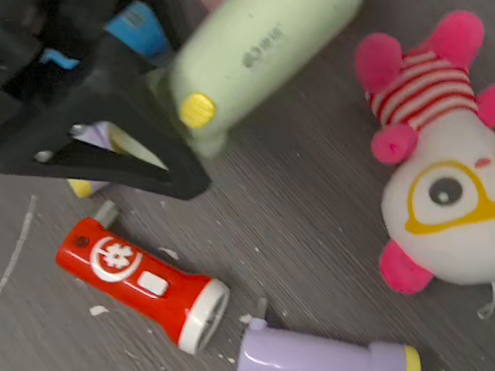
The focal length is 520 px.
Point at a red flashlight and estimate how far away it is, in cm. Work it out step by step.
Location: (180, 299)
Edges: (74, 227), (216, 324)
Span in the image = √((216 − 74)² + (324 − 227)²) = 172 px
True span ≈ 11.6 cm
Depth = focal length × true span / span in the image = 520 × 11.6 / 172 = 35.1 cm
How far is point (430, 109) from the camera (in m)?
0.388
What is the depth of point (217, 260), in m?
0.388
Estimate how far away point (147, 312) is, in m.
0.338
